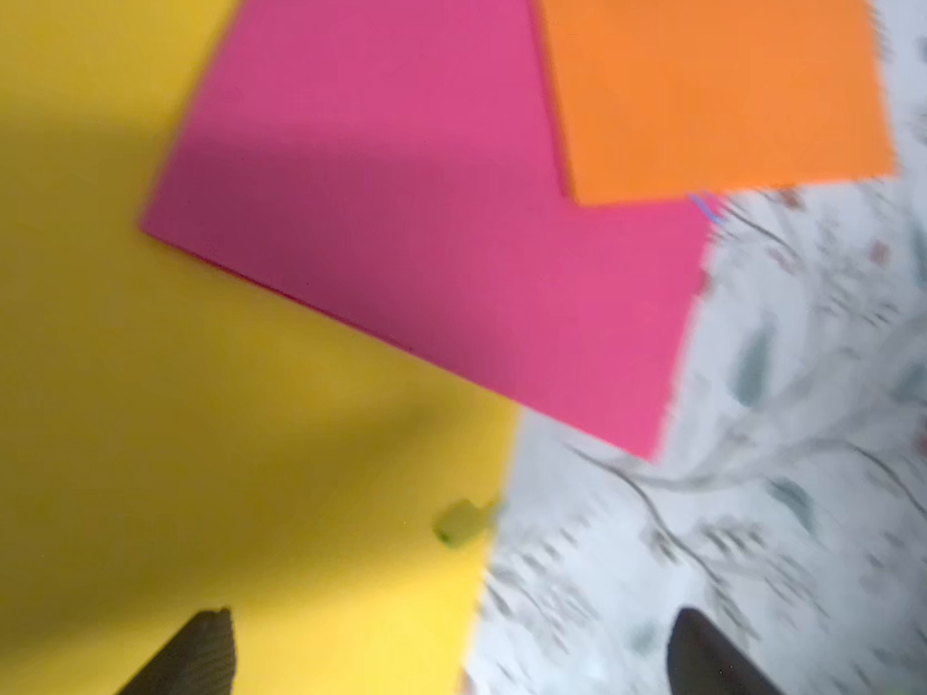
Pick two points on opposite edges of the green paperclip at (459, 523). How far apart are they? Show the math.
Physical span: about 1.8 cm
Edge pixels: (436, 535), (497, 505)
Span in the image = sqrt((497 - 436)^2 + (535 - 505)^2) = 68 px
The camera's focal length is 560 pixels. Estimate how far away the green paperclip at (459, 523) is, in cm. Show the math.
Depth = focal length * physical span / span in the image = 560 * 1.8 / 68 = 14.8 cm
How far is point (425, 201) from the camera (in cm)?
14.8
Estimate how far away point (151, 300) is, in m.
0.124
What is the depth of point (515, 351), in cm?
15.4
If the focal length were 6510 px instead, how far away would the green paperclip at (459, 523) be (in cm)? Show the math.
Depth = focal length * physical span / span in the image = 6510 * 1.8 / 68 = 172.3 cm
